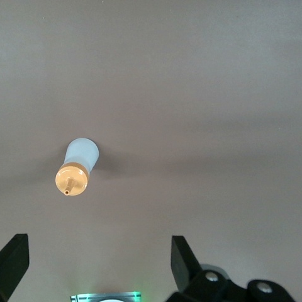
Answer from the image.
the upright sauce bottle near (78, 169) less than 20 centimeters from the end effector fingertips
No.
